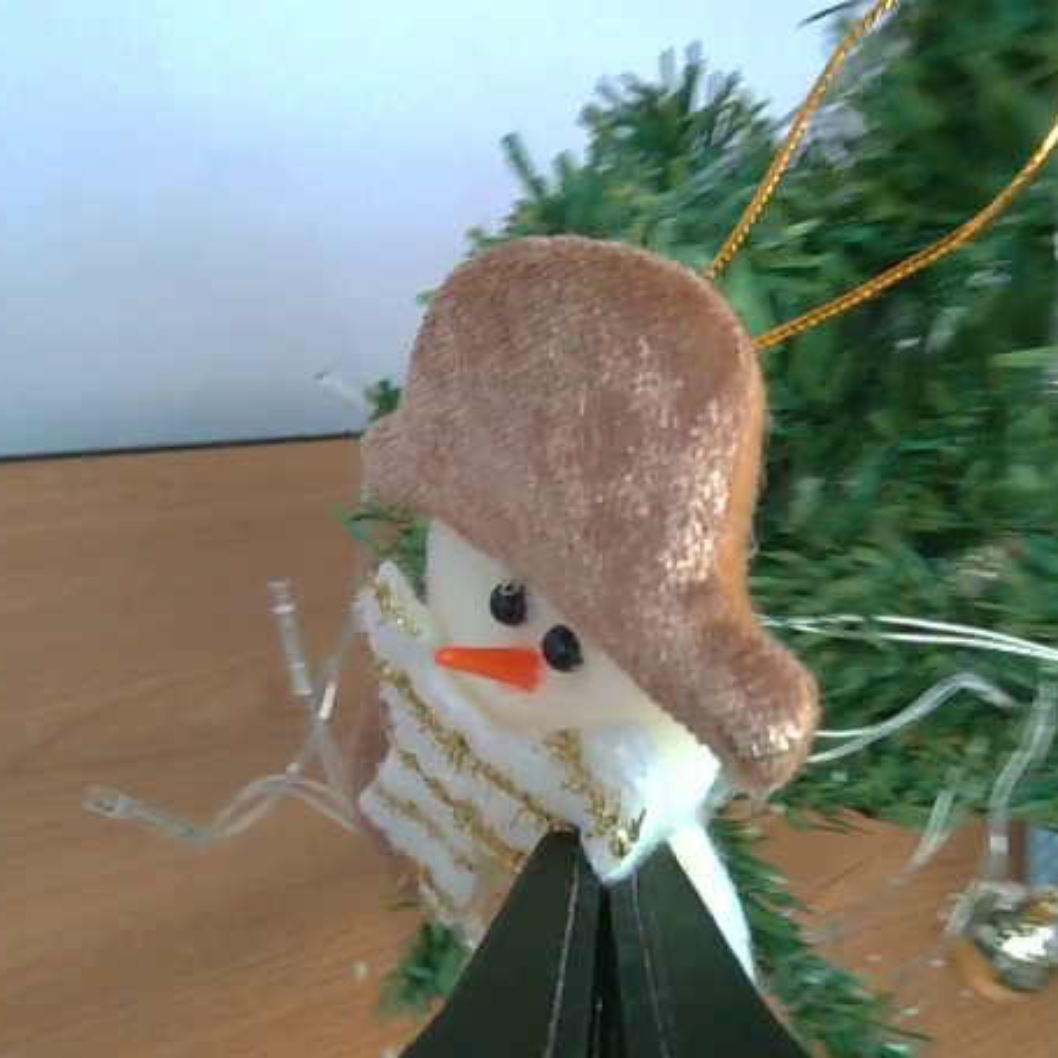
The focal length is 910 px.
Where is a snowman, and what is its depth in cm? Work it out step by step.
Location: (584, 680)
Endpoints: (579, 840), (604, 243)
Span in the image = sqrt((604 - 579)**2 + (840 - 243)**2) = 598 px
Actual span ~ 5.5 cm
Distance = focal length * actual span / span in the image = 910 * 5.5 / 598 = 8.4 cm
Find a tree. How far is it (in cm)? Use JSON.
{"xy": [956, 482], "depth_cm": 16.3}
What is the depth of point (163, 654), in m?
0.45
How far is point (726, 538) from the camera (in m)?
0.07
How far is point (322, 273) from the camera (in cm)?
54.9
